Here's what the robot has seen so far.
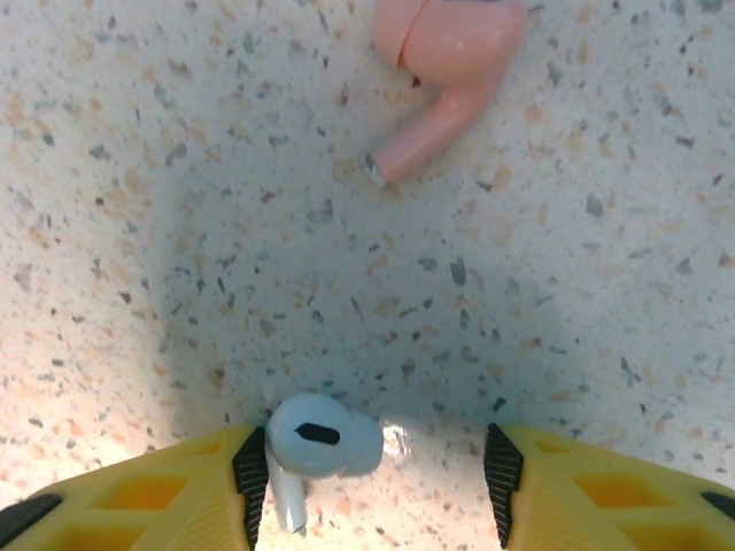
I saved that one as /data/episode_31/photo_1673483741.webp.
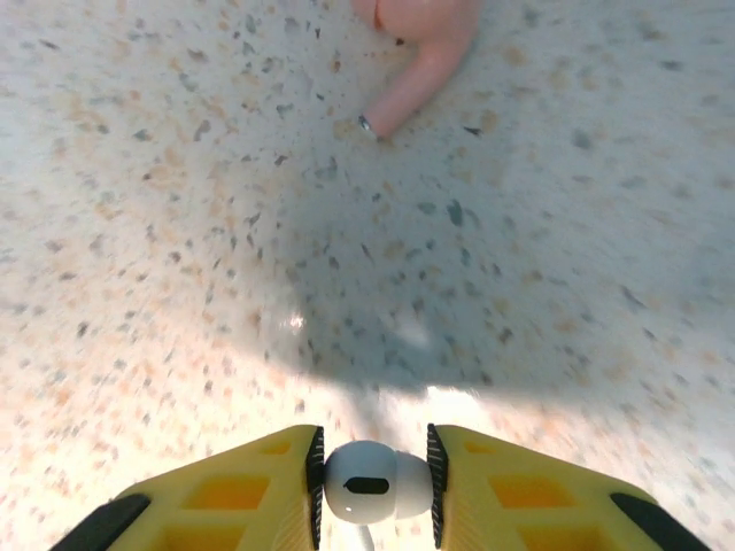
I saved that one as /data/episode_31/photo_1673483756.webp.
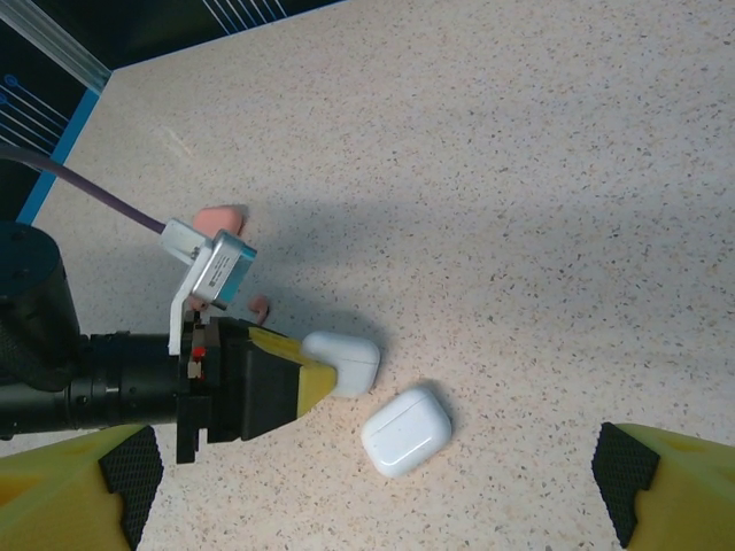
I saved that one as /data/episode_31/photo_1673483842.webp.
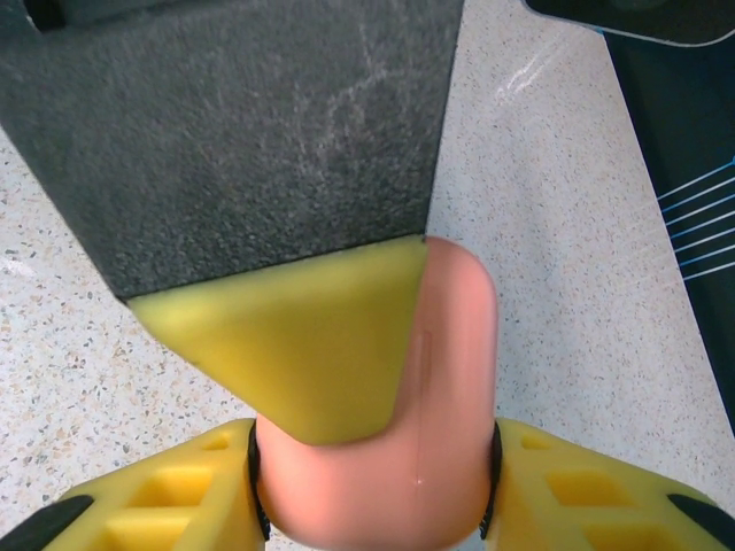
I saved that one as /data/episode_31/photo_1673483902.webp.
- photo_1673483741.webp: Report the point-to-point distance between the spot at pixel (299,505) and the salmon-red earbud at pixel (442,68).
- Around 0.090 meters
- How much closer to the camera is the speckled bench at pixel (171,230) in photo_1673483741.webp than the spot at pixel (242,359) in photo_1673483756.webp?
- 0.028 meters
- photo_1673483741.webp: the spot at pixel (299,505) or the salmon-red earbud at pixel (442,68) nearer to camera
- The salmon-red earbud at pixel (442,68)
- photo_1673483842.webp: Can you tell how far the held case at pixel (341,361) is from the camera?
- Around 0.318 meters
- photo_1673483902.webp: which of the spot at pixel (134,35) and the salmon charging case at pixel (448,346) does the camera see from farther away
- The salmon charging case at pixel (448,346)
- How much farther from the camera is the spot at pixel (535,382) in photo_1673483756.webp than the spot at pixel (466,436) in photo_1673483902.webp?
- 0.026 meters
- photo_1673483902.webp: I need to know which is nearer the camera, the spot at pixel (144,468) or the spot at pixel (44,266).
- The spot at pixel (144,468)
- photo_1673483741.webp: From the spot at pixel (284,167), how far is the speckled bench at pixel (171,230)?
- Around 0.024 meters
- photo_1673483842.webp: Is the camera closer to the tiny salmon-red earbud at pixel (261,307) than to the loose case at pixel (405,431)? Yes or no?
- No
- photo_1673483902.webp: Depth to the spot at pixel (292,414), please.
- Around 0.068 meters
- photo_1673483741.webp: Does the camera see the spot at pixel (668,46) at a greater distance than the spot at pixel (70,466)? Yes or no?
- No
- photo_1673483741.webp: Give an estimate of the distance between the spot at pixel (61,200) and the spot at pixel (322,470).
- Around 0.068 meters
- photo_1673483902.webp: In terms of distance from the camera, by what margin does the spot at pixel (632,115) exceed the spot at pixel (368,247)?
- Around 0.573 meters
